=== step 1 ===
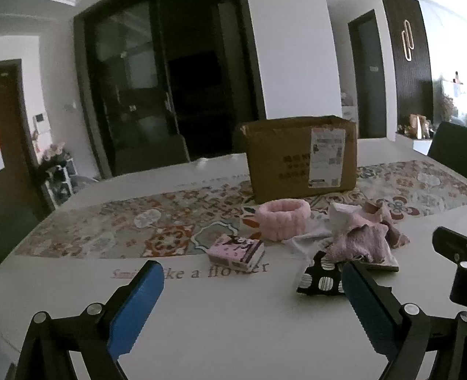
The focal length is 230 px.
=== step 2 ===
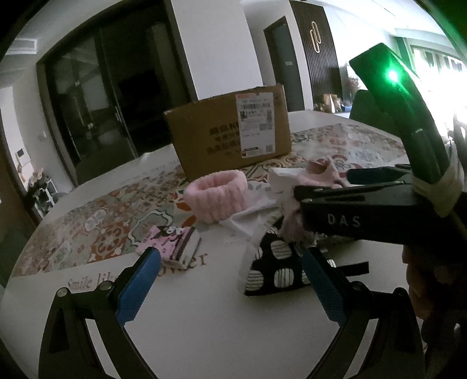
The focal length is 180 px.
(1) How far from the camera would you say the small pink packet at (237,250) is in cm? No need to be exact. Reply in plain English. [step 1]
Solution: About 31 cm from the camera.
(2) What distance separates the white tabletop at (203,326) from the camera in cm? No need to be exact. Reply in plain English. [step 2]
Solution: Depth: 13 cm.
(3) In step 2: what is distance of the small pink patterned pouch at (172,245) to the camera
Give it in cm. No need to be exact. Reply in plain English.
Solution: Maybe 19 cm.
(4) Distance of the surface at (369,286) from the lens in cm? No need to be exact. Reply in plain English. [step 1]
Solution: I'd estimate 7 cm.
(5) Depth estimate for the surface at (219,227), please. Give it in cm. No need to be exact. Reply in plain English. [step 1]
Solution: Close to 43 cm.
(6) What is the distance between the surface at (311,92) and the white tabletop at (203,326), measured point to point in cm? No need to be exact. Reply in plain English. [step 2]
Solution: About 297 cm apart.
